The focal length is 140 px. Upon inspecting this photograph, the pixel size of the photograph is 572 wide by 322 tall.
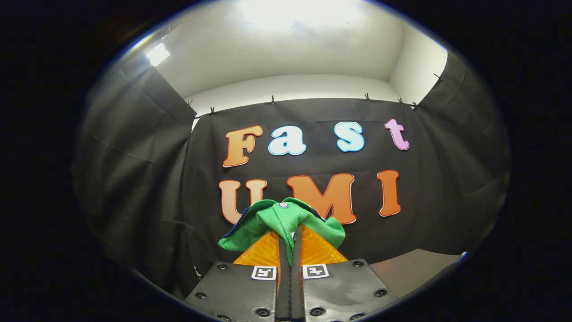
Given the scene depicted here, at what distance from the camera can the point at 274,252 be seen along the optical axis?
0.09 meters

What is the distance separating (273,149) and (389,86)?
2.53 m

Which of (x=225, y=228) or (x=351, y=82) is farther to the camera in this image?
(x=351, y=82)

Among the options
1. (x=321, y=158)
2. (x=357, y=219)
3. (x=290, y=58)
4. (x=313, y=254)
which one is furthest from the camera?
(x=290, y=58)

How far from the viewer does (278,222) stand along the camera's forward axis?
0.12m

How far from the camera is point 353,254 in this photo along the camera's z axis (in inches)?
23.06

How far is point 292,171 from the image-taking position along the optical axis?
0.85 m

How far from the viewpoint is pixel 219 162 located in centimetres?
95.7

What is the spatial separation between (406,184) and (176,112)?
1.77m

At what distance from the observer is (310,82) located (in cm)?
185.4

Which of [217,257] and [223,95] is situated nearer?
[217,257]

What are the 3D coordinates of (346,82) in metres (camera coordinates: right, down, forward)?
(0.894, -1.495, 1.810)

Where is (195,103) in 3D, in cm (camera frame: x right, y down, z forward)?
(-180.6, -130.9, 204.6)

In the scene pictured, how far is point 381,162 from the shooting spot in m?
0.78

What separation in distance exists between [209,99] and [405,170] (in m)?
2.87

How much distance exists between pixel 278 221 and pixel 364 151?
0.87 m

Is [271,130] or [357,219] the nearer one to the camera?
[357,219]

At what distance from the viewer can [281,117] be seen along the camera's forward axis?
41.44 inches

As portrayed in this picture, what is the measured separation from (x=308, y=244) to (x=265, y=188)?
741mm

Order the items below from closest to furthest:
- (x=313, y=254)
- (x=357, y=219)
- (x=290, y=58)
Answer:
(x=313, y=254) → (x=357, y=219) → (x=290, y=58)

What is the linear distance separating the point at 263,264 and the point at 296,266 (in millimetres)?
22

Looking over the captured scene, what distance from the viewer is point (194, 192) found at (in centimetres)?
84.7

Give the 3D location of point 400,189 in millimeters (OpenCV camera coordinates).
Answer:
(691, 188, 686)
